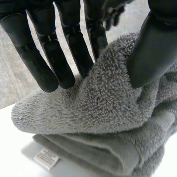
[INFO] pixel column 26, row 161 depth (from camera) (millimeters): 253
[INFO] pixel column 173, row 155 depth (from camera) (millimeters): 214
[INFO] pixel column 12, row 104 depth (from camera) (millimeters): 626
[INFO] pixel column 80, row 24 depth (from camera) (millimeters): 812
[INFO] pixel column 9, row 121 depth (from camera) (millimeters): 429
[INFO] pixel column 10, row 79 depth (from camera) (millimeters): 618
